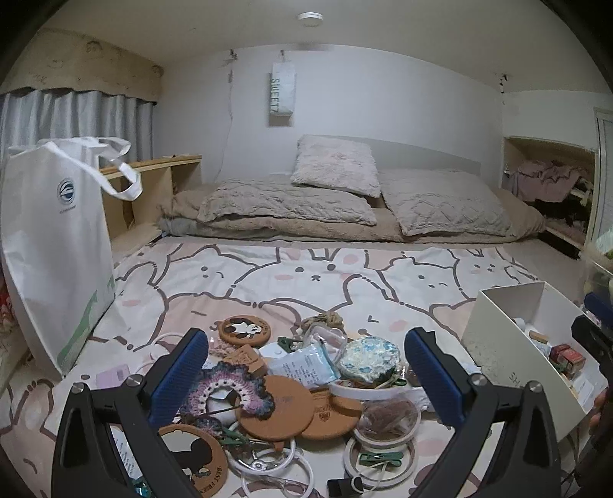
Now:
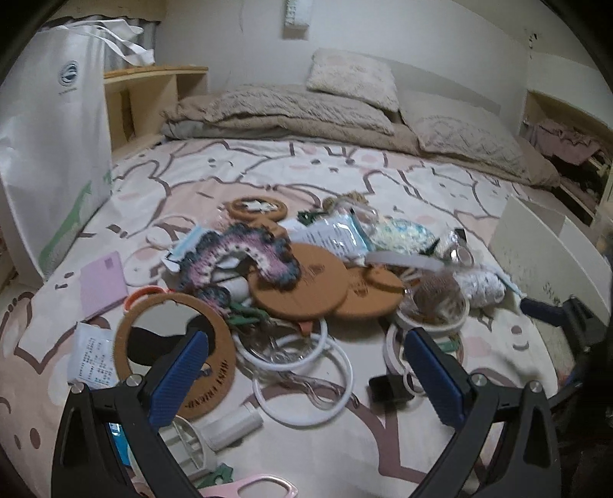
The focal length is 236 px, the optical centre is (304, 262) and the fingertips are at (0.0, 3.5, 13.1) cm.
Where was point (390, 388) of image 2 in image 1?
[339, 489]
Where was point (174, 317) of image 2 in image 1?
[182, 440]
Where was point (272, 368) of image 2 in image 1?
[253, 473]
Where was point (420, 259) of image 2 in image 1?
[370, 392]
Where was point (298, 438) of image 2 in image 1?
out of view
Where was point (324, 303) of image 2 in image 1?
[292, 429]
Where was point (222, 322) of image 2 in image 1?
[216, 442]
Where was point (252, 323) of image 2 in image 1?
[238, 444]
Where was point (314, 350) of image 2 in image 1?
[286, 459]
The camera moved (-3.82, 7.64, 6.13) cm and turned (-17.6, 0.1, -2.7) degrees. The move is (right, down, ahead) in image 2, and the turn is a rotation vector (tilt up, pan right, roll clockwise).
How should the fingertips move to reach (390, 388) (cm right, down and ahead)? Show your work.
Match in image 1: (339, 489)
Lens distortion: large, but it mostly cancels out here
Corrected for the turn = (339, 489) rotated by (17.6, -0.1, 2.7) degrees = (325, 380)
Parallax in x = 325 - 390 = -65 px
Pixels from centre = 325 - 304 = 21 px
Depth = (focal length · move right - pixels from centre · move ahead) / parallax = (236 · (-3.82) - 21 · 6.13) / (-65) = (-901.52 - 128.73) / (-65) = -1030.25 / (-65) = 15.8 cm
Right of the camera ≈ 6.8 cm
Down from the camera ≈ 10.0 cm
From the fingertips = (right, down, depth) - fingertips = (6.8, 10.0, 15.8) - (0.0, 3.5, 13.1) = (6.8, 6.5, 2.7) cm
Between the fingers? no
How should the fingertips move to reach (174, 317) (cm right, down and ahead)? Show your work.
Match in image 1: (182, 440)
Lens distortion: too large to triangulate
Depth ≈ 14.4 cm
Right of the camera ≈ -9.1 cm
Down from the camera ≈ 3.9 cm
From the fingertips = (right, down, depth) - fingertips = (-9.1, 3.9, 14.4) - (0.0, 3.5, 13.1) = (-9.1, 0.4, 1.3) cm
Between the fingers? no
